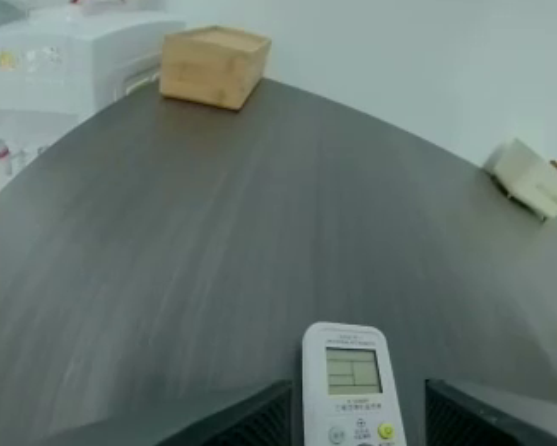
the spot at pixel x=323, y=284 camera range	18 cm
closest between the remote control near x=354, y=416 and the spot at pixel x=173, y=231	The remote control near x=354, y=416
estimated depth of the spot at pixel x=238, y=357	13 cm
the spot at pixel x=238, y=357 ↔ the remote control near x=354, y=416 distance	7 cm
the spot at pixel x=489, y=64 to the spot at pixel x=294, y=322 dist	67 cm
the spot at pixel x=294, y=322 camera depth	15 cm
